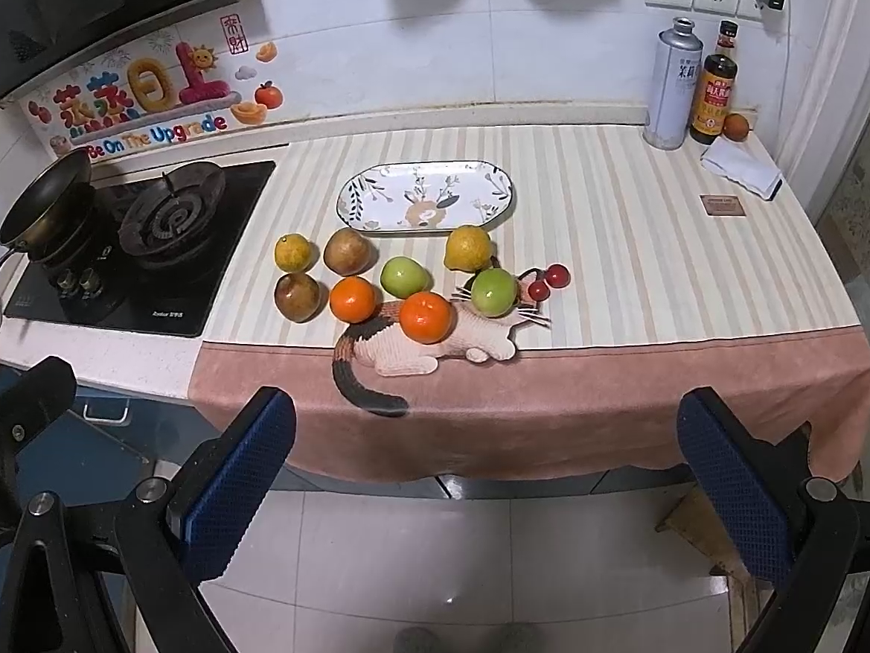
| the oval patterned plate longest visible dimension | 28.2 centimetres |
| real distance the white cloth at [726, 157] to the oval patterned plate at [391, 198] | 60.2 centimetres |
